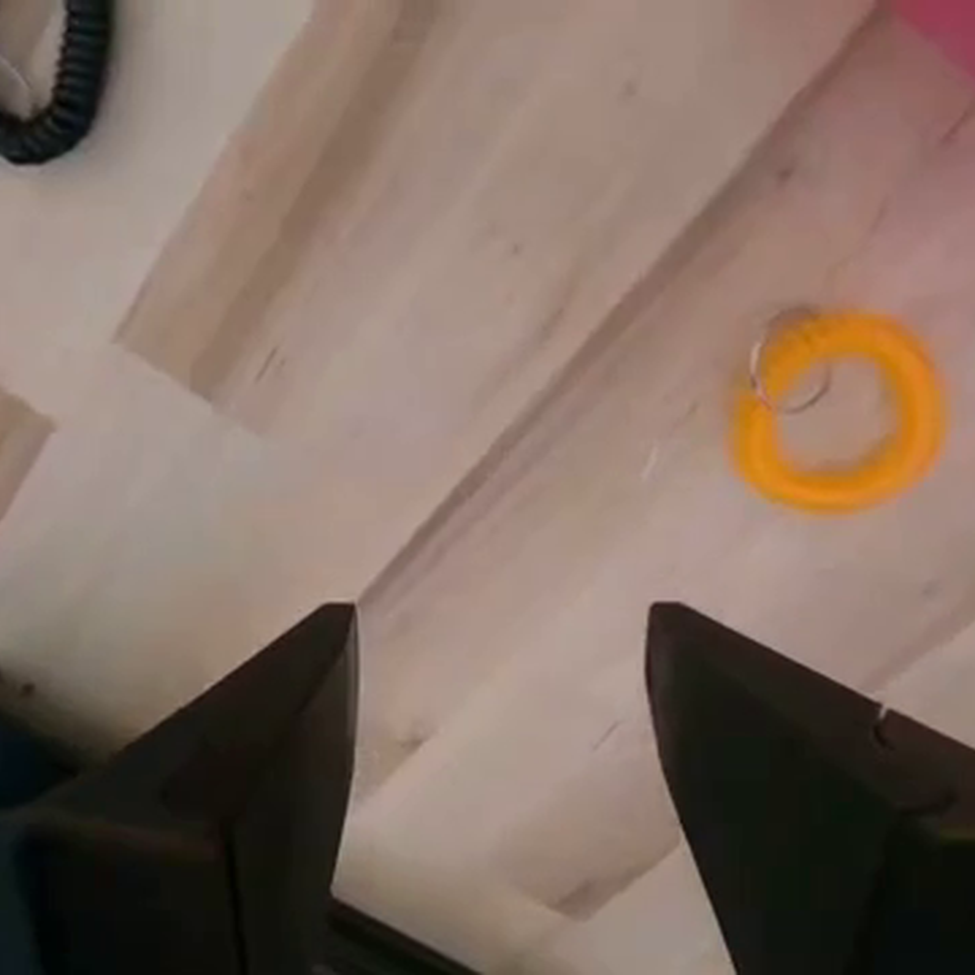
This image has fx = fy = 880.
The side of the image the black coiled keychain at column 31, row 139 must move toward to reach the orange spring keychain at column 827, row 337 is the right.
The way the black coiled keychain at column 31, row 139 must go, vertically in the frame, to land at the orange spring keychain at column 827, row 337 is down.
